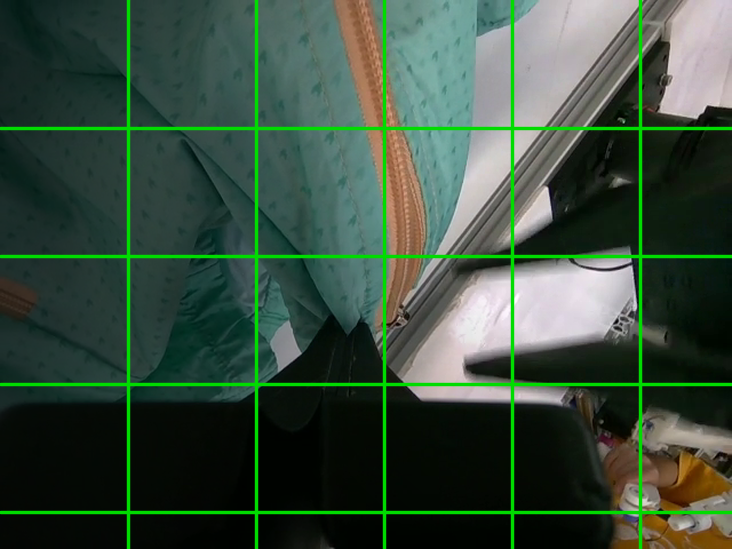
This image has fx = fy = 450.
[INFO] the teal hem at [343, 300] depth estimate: 0.12 meters
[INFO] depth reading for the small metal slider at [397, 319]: 0.15 meters
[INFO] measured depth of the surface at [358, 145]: 0.11 meters
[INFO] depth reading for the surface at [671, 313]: 0.17 meters
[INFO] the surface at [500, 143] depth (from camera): 0.32 meters
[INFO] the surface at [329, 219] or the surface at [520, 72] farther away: the surface at [520, 72]
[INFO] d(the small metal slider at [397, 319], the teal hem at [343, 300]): 0.04 meters
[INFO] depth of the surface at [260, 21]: 0.10 meters
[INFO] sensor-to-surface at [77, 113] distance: 0.12 meters
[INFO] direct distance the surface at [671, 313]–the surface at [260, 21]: 0.17 meters
